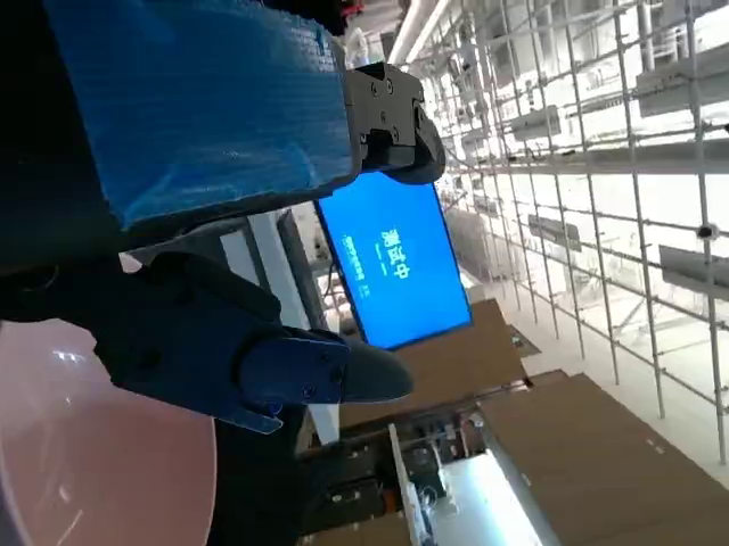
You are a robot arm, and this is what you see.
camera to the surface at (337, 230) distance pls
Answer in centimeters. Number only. 134.3
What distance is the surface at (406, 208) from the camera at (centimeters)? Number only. 137.8
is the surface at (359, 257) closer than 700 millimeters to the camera no
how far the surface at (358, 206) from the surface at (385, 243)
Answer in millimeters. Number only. 142
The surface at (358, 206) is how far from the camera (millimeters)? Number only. 1350
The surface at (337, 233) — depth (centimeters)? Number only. 134.4
